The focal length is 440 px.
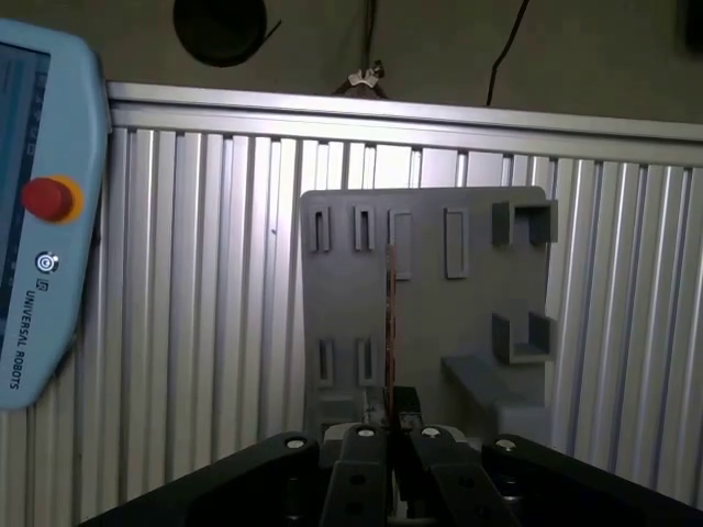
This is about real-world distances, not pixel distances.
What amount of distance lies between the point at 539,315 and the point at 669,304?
0.129 m

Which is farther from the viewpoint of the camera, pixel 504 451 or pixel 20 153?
pixel 20 153

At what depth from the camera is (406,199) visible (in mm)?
358

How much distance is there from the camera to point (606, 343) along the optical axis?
0.381m

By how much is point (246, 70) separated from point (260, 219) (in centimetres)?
93.3

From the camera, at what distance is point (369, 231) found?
0.344 meters

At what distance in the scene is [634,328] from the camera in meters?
0.380

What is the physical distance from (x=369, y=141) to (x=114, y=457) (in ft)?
1.144

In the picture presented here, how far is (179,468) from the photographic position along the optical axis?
375 millimetres

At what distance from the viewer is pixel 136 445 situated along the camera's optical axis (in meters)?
0.372

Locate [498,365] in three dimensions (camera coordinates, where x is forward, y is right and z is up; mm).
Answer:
(372, 125, -83)

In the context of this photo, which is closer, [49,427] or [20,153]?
[20,153]

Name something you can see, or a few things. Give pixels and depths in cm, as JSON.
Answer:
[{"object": "grey tray", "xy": [342, 309], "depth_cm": 36.3}, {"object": "light-blue teach pendant", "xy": [38, 220], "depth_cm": 32.5}, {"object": "ribbed bench", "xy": [199, 276], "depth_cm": 36.6}, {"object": "red stop button", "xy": [47, 198], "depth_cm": 30.8}]

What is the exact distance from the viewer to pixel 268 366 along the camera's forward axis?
37.3cm

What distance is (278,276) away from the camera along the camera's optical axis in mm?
367

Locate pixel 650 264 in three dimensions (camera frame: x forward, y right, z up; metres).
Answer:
(0.377, 0.262, 0.004)

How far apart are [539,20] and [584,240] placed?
1.054 metres
